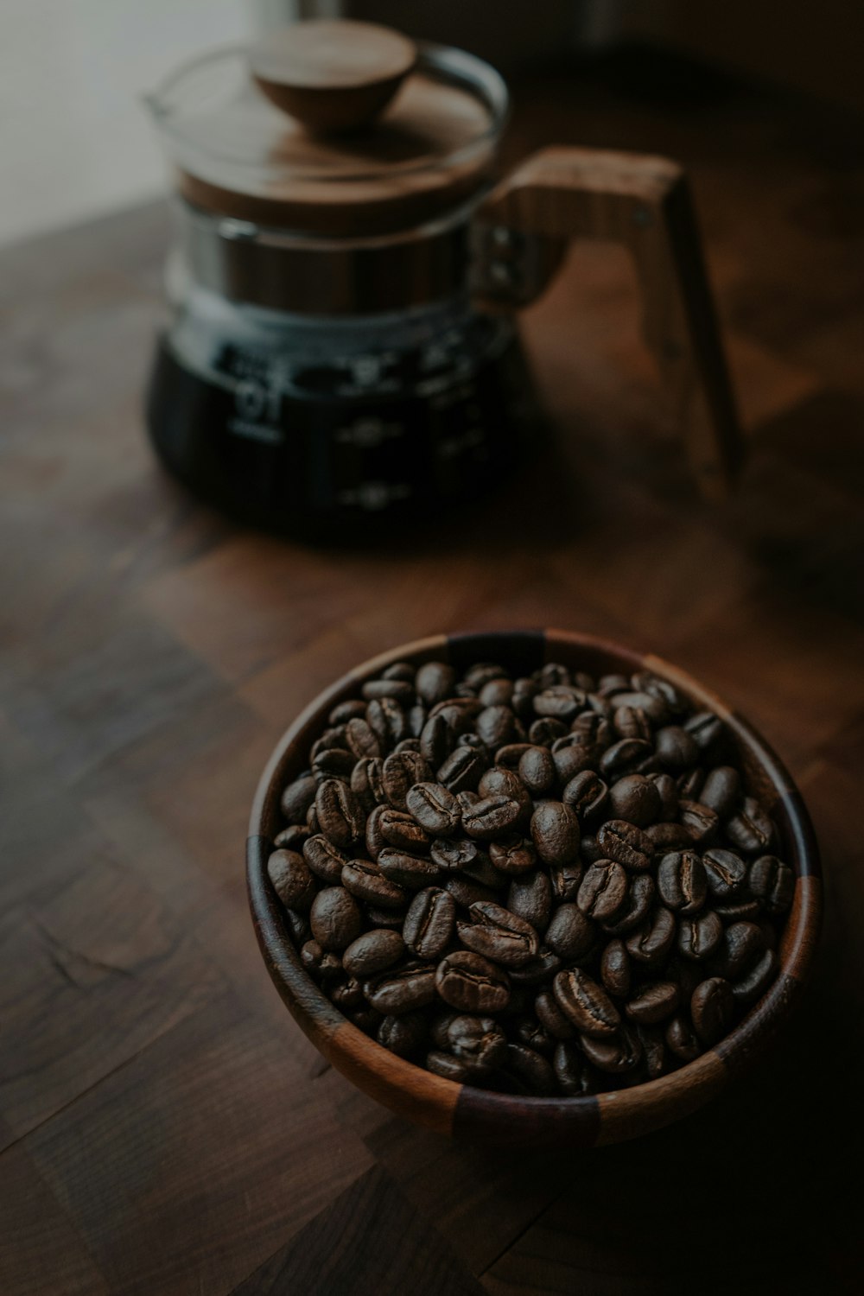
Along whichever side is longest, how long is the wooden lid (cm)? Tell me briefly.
Approximately 7.9 centimeters.
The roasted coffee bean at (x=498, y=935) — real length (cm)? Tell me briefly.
Maybe 1.5 centimeters.
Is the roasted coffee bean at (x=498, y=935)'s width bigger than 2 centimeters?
No
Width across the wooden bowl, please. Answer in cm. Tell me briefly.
9.7 centimeters
